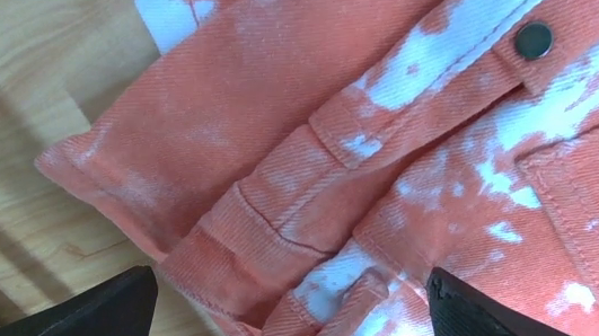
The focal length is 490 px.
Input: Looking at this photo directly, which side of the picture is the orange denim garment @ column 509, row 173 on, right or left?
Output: right
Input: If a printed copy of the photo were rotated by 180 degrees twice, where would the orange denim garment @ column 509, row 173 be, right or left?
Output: right
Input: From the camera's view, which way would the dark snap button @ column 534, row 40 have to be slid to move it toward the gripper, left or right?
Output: left
